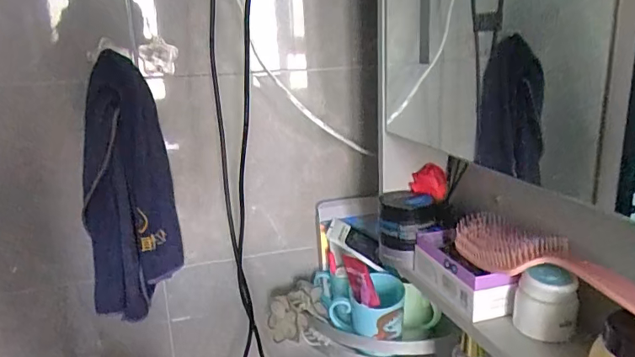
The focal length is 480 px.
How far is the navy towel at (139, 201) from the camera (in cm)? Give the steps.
Edge pixels: (106, 50), (144, 318)
Actual size ≈ 39.4 cm
Size in the image = sqrt((144 - 106)^2 + (318 - 50)^2) = 271 px
Depth = focal length * actual size / size in the image = 480 * 39.4 / 271 = 69.8 cm
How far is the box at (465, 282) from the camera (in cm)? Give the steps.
Edge pixels: (416, 243), (511, 311)
Actual size ≈ 13.1 cm
Size in the image = sqrt((511 - 416)^2 + (311 - 243)^2) = 117 px
Depth = focal length * actual size / size in the image = 480 * 13.1 / 117 = 53.7 cm
